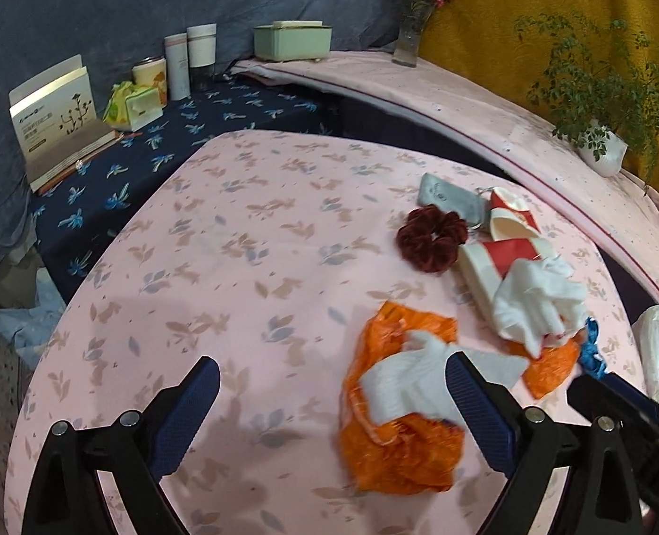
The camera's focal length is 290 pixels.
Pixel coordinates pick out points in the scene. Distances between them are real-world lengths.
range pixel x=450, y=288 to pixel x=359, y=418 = 15.0 cm
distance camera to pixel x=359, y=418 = 14.7 cm
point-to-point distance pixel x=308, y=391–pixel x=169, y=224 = 22.6 cm
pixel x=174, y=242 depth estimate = 25.9 cm
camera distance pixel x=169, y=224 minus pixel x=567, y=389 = 9.5 cm
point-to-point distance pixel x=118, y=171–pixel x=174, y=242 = 26.4 cm
